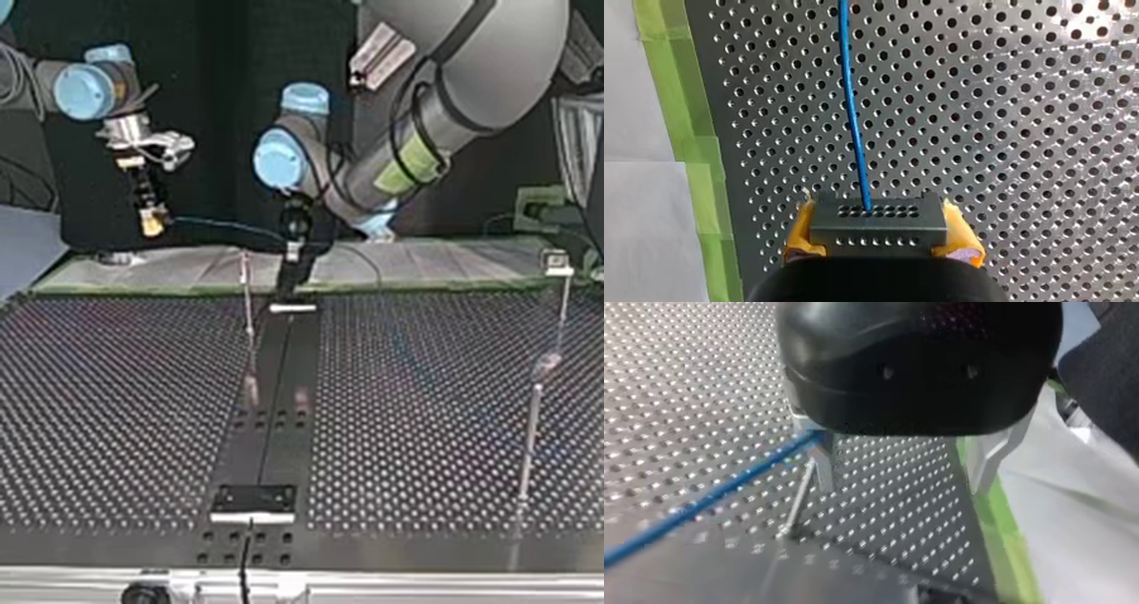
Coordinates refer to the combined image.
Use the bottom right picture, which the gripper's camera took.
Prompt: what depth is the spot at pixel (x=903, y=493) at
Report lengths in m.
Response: That's 0.399 m.

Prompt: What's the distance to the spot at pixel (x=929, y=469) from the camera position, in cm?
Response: That's 44.8 cm.

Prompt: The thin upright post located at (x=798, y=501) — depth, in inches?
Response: About 11.5 in.

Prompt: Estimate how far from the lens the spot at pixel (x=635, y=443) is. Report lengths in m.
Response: Roughly 0.323 m from the viewpoint.

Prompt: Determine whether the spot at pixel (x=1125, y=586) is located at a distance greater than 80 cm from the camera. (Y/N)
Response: N

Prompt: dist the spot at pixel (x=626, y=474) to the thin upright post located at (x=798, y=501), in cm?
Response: Just about 13.6 cm.

